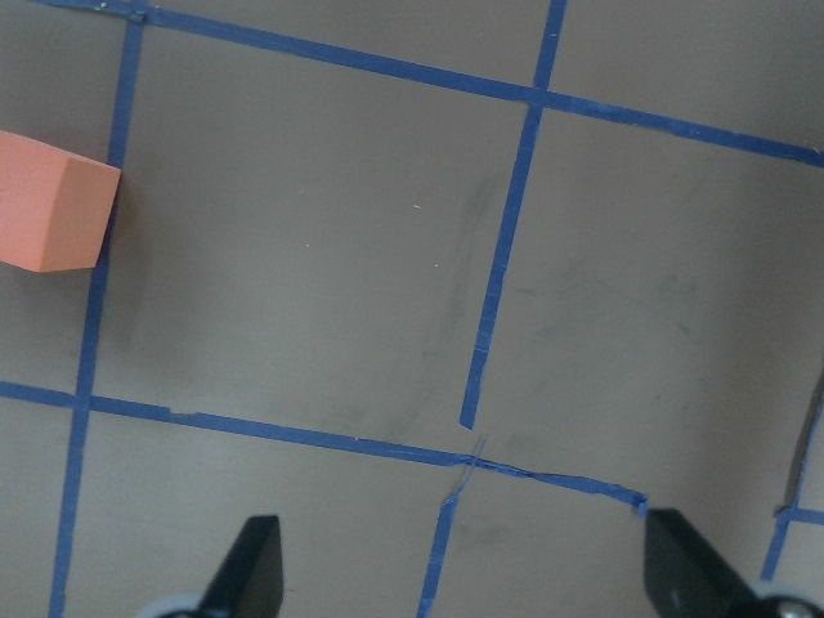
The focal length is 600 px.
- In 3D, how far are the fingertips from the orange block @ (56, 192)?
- Looks like 267 millimeters.
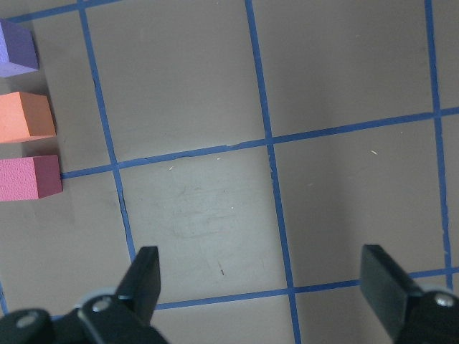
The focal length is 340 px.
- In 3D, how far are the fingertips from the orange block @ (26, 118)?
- Looks like 432 millimeters.
